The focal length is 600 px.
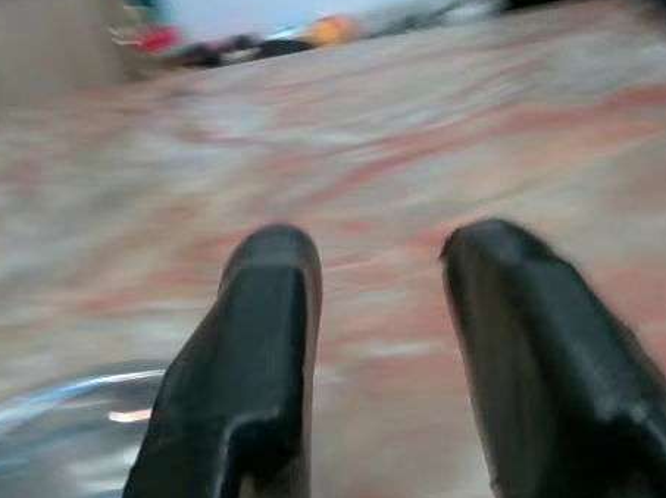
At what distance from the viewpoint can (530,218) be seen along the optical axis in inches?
13.27

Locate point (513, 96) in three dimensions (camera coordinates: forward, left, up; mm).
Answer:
(535, -160, 135)

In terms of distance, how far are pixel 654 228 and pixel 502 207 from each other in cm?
8.2

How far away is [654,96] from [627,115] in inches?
1.81

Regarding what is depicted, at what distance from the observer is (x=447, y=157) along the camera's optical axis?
43.8cm

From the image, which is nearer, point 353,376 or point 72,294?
point 353,376

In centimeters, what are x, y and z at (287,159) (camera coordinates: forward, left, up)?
(50.7, 3.9, 7.6)

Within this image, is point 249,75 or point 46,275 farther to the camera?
point 249,75

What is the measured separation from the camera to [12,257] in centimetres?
44.1

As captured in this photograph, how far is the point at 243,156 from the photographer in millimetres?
535

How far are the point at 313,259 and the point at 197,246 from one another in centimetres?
31.4

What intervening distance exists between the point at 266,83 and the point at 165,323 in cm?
55.8

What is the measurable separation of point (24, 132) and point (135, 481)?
89.3 cm

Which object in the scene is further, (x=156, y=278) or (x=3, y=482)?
(x=156, y=278)

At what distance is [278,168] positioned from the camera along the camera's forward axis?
489mm

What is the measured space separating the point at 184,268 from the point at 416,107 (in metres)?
0.293

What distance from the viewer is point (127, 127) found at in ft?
2.435

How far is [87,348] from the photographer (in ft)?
1.000

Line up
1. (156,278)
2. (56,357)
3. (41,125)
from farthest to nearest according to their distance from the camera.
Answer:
(41,125) > (156,278) > (56,357)

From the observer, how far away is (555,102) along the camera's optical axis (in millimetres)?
502

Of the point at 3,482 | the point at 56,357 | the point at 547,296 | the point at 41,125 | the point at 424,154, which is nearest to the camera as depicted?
the point at 547,296

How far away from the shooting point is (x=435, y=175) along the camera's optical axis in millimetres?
416

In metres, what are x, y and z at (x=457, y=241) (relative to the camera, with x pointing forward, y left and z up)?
(0.099, -0.021, 0.001)
